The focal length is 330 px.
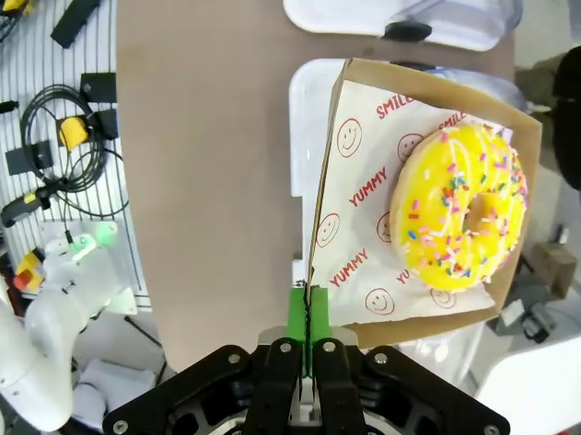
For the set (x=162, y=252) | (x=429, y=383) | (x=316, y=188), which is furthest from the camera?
(x=162, y=252)

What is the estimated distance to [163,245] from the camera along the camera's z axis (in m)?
0.503

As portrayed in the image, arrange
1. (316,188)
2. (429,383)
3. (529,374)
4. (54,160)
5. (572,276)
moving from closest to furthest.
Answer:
(429,383) → (316,188) → (54,160) → (529,374) → (572,276)

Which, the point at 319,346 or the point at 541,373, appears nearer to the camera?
the point at 319,346

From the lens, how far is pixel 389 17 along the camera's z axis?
0.365m

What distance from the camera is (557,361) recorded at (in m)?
0.672

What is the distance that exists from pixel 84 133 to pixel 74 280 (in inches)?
11.14

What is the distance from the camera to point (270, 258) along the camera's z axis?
1.674 feet

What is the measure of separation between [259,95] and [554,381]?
114.3cm

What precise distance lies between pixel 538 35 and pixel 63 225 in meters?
1.917

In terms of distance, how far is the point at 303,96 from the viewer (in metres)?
0.403

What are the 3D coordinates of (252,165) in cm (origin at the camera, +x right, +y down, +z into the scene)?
(-5.3, -7.3, 45.9)

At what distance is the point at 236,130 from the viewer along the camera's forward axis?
1.448 feet

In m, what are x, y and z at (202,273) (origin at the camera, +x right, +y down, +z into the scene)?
(-0.143, 0.090, 0.520)

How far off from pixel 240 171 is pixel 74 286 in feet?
1.289

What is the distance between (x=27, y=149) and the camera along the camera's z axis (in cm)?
55.9

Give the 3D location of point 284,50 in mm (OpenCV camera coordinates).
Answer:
(-7, -222, 403)

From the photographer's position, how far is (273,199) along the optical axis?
18.73 inches

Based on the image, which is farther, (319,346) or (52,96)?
(52,96)

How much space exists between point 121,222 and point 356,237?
609 millimetres

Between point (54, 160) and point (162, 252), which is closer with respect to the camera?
point (162, 252)

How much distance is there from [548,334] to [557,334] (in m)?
0.052

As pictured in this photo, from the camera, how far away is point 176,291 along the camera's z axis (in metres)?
0.534
